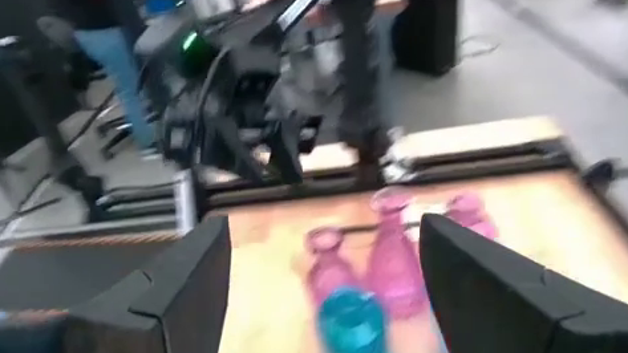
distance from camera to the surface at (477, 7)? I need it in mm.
approx. 3901 mm
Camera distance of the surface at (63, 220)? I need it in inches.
approx. 89.9 in
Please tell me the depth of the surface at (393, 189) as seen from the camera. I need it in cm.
approx. 86.5 cm
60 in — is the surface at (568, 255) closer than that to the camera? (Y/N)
Y
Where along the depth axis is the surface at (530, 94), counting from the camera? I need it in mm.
approx. 2677 mm
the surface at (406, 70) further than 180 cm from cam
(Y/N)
Y
